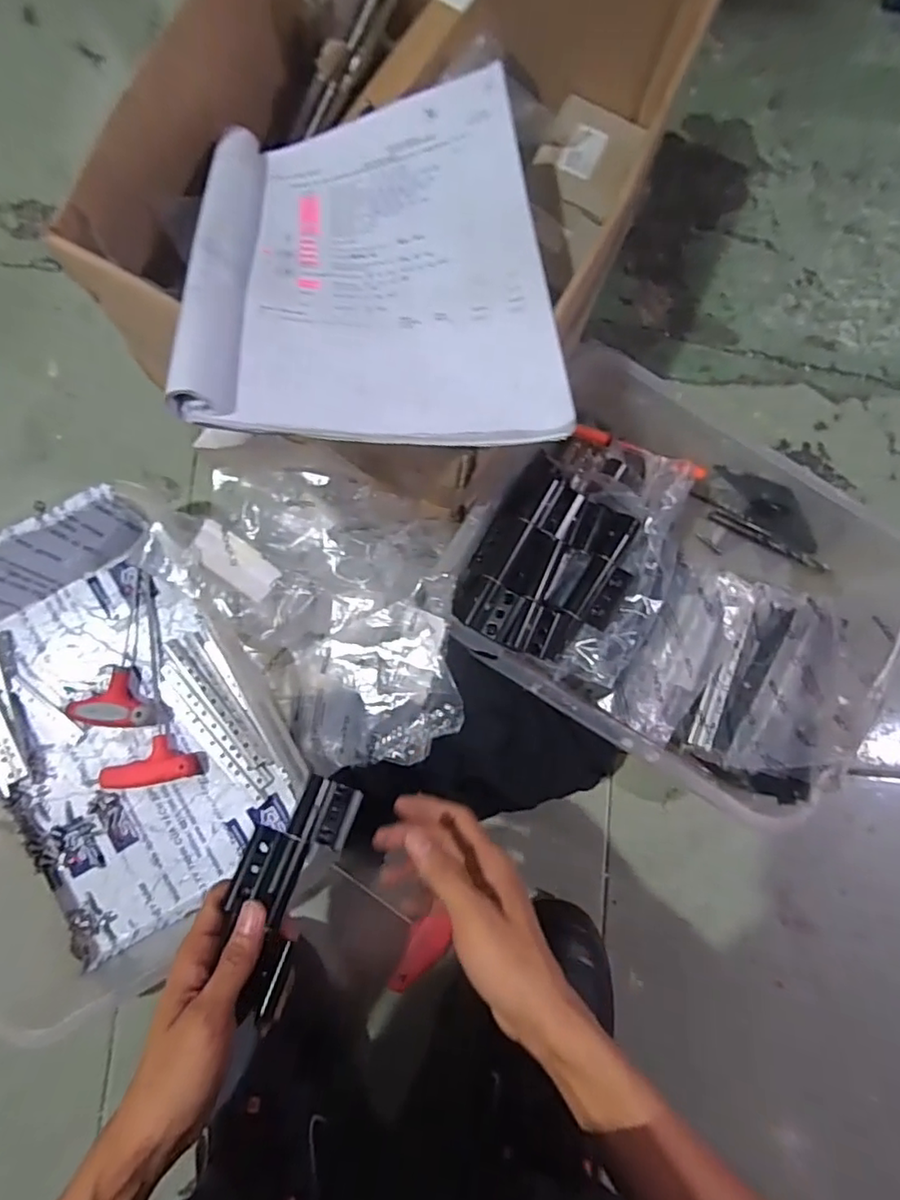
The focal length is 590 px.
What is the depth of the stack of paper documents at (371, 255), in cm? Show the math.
Endpoints: (167, 376), (568, 376)
Physical size ~ 25.3 cm
Apparent size = 568 - 167 = 401 px
Distance from the camera = focal length * physical size / apparent size = 590 * 25.3 / 401 = 37.2 cm
